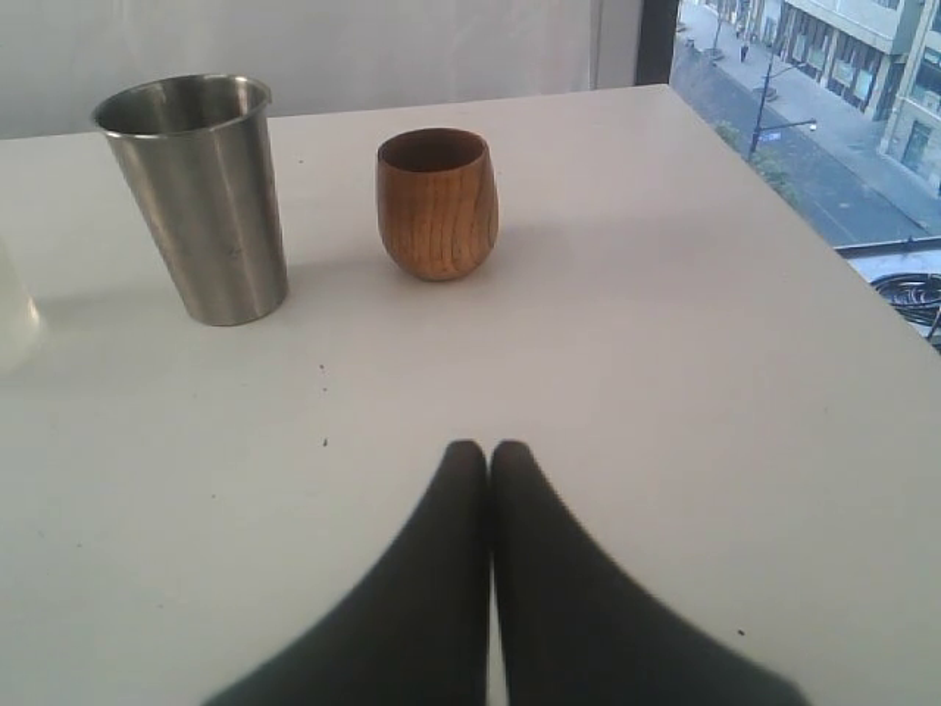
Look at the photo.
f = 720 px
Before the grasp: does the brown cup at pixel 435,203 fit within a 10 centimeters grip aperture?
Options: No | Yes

Yes

